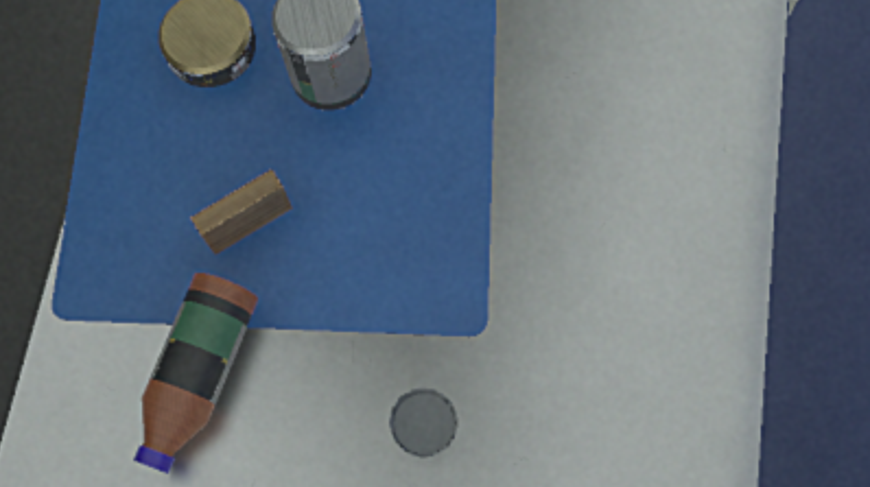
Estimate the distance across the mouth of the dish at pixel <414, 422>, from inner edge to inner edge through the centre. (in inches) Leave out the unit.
2.1
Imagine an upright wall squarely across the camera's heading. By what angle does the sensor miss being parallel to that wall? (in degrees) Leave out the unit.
72
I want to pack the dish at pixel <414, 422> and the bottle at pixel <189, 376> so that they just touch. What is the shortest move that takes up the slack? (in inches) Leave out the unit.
5.3
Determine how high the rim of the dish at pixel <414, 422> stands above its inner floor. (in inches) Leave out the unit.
0.4
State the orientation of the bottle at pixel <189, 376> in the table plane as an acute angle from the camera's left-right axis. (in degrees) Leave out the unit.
71
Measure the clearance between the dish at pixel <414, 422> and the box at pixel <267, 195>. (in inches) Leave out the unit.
7.6
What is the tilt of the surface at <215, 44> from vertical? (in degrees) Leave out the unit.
90
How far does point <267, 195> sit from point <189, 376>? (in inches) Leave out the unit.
6.4
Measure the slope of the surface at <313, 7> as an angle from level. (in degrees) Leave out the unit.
0
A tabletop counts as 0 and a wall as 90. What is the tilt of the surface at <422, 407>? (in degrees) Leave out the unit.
2
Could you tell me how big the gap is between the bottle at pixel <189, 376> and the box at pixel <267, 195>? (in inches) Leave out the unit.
1.1
